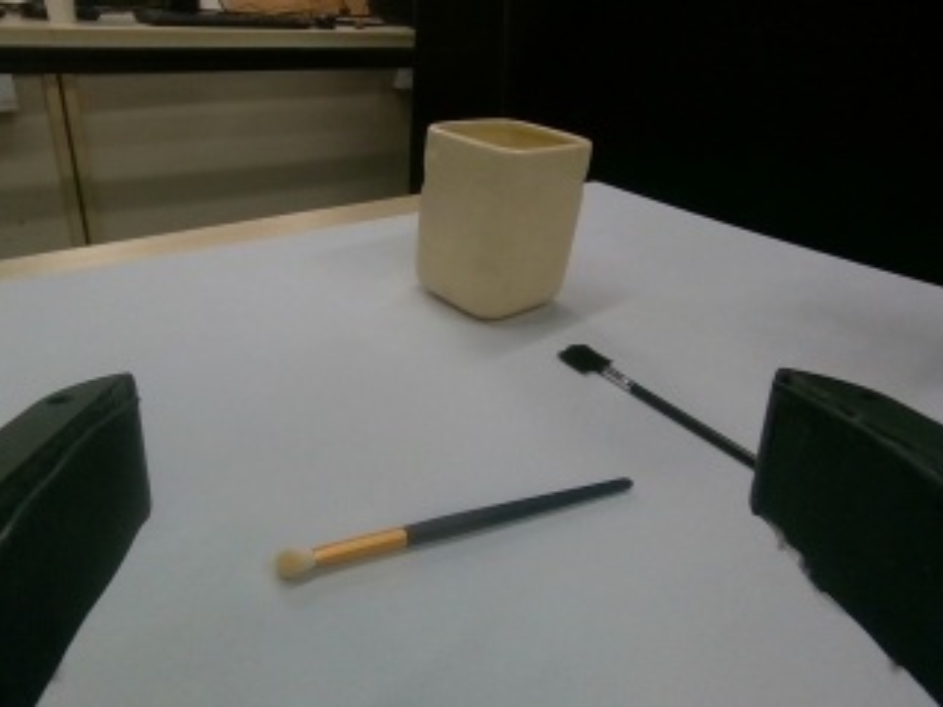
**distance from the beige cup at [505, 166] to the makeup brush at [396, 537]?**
220mm.

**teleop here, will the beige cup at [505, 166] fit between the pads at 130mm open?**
Yes.

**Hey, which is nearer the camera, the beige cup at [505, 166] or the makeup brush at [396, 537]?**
The makeup brush.

